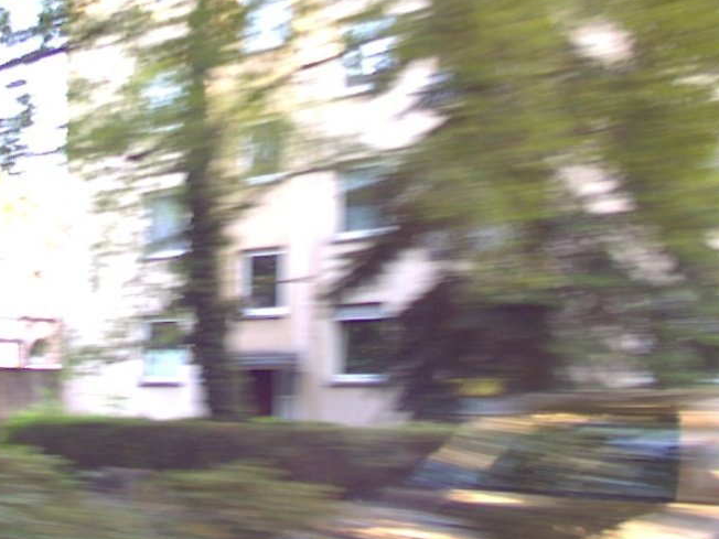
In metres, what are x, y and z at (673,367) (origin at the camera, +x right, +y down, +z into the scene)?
(3.59, 1.15, 13.79)

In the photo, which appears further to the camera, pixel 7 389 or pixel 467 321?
pixel 7 389

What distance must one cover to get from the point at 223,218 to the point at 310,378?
769 cm

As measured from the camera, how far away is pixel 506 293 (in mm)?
13068

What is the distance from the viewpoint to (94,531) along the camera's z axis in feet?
27.6

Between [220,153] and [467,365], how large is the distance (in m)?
4.63

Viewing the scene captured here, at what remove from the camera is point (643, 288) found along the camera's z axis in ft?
44.0

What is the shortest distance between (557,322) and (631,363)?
1.84 meters

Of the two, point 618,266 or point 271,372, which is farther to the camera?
point 271,372

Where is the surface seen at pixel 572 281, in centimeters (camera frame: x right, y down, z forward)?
(227, 15, 1277)

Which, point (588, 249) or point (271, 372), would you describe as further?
point (271, 372)

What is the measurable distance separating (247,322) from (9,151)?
13.4 ft

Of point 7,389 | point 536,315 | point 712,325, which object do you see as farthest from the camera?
point 7,389

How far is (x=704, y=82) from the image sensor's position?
26.8 ft

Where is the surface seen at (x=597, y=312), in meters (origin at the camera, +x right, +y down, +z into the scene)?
(2.87, 0.55, 14.46)

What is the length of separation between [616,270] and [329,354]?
956 centimetres

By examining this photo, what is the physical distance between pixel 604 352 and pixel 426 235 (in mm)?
2487

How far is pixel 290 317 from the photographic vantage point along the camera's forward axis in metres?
22.9

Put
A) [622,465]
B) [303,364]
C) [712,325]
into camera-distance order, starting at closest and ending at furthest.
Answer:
[622,465] → [712,325] → [303,364]

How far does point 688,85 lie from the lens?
325 inches

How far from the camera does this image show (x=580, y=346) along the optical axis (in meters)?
12.8

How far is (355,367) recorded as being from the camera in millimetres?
21996

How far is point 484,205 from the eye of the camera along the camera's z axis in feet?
41.4
